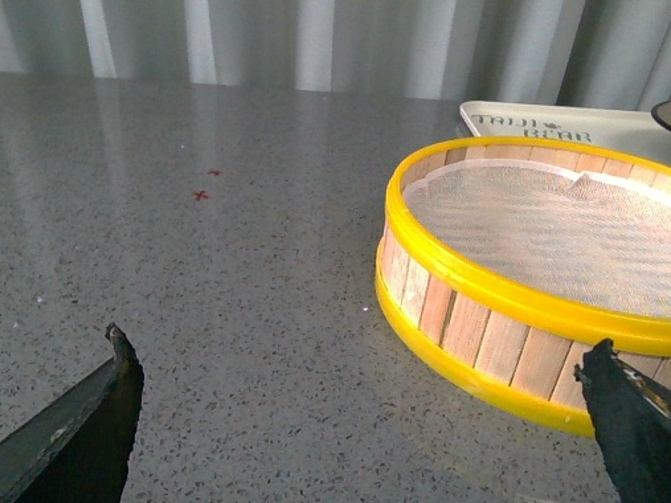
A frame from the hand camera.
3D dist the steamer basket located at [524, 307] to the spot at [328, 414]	10.0 centimeters
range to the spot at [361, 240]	38.4 centimeters
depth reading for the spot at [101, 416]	7.9 centimeters
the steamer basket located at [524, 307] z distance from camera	22.9 centimeters
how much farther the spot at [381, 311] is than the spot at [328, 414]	6.9 centimeters
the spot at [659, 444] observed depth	8.2 centimeters
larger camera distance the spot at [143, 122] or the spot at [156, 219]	The spot at [143, 122]
